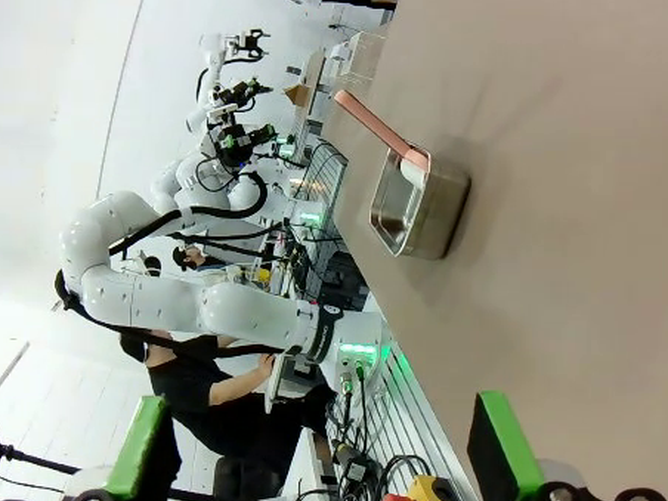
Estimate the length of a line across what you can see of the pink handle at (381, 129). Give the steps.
Actual span ≈ 13.9 cm
Opposite edges: (337, 92), (427, 168)
Span in the image = √((427 − 337)² + (168 − 92)²) = 118 px
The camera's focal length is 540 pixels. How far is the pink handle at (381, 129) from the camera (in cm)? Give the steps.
Depth = focal length × actual span ÷ span in the image = 540 × 13.9 ÷ 118 = 63.6 cm
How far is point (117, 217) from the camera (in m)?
1.116
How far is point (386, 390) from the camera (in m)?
1.066
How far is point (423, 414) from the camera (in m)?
0.888
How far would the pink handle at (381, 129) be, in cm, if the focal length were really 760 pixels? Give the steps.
Depth = focal length × actual span ÷ span in the image = 760 × 13.9 ÷ 118 = 89.5 cm
